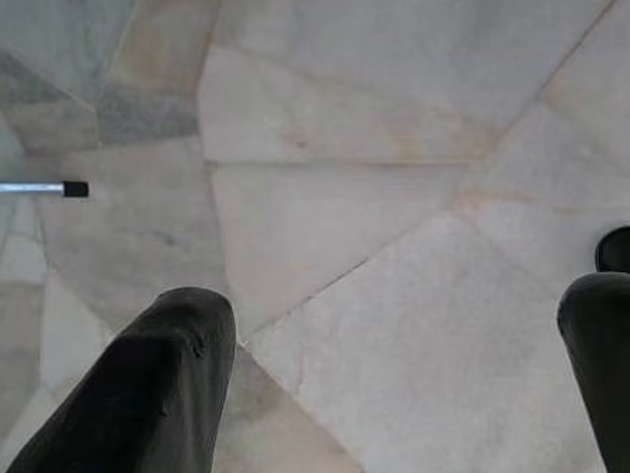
What distance separates the spot at pixel (311, 300) from the camera? No need to be exact. Spell it out.
Twenty-eight inches.
For this image, determine the depth of the spot at pixel (524, 19). No need to be exact. Spell it out.
Twenty-four inches.
Can you measure the pale marble floor at pixel (370, 159) to the spot at pixel (27, 231)? No need to be exact. Spell it out.
Twenty-two inches.
From the camera, how far is the pale marble floor at pixel (370, 159)? No need to be exact. Spell it out.
Twenty-seven inches.
The spot at pixel (524, 19) is how far from the spot at pixel (483, 89)? No need to be exact. Spell it out.
Three inches.
Check whether the distance from the camera to the spot at pixel (57, 222) exceeds 21 inches.
Yes.
I wonder if the spot at pixel (27, 231) is further away from the camera than the spot at pixel (510, 33).
Yes.
